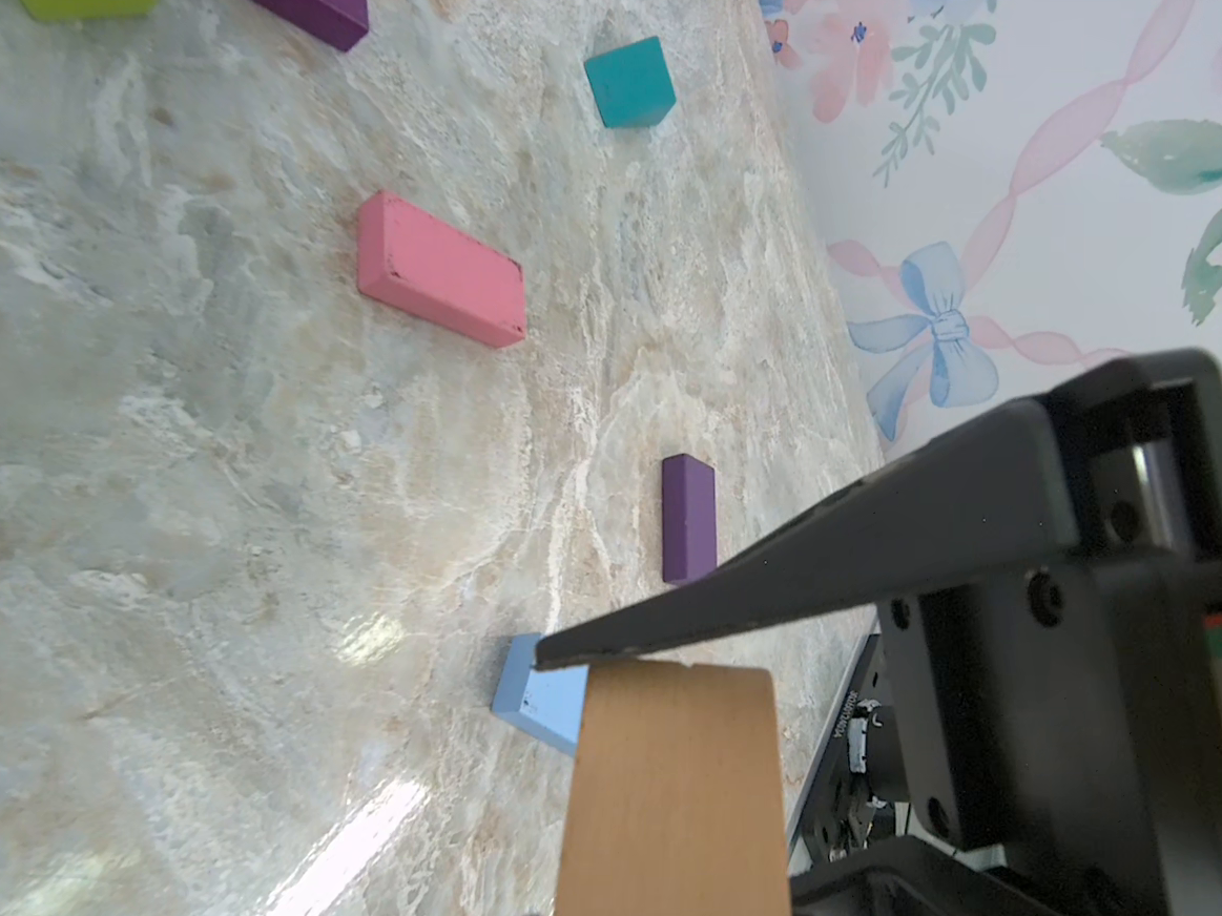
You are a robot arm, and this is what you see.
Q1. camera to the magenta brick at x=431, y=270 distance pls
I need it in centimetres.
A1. 23cm

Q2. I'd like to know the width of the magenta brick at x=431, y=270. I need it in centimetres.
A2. 3cm

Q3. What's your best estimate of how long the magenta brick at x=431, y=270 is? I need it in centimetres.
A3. 6cm

